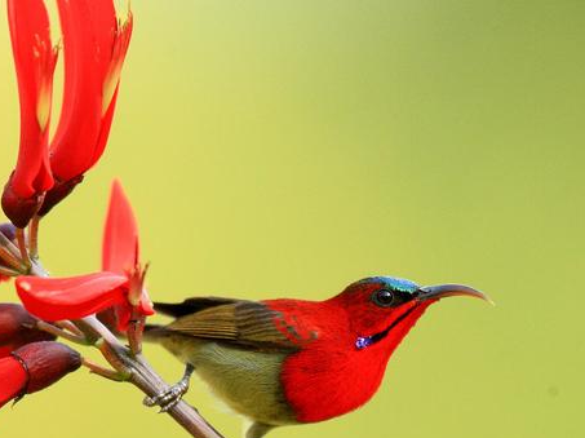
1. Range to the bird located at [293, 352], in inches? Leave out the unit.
16.7
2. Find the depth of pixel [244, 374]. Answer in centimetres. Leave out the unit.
45.1
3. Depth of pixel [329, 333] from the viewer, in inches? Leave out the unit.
15.8
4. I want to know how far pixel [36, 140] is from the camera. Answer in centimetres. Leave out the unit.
35.0
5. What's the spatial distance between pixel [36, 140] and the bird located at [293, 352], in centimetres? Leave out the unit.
10.6
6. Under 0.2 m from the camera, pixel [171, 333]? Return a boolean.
False
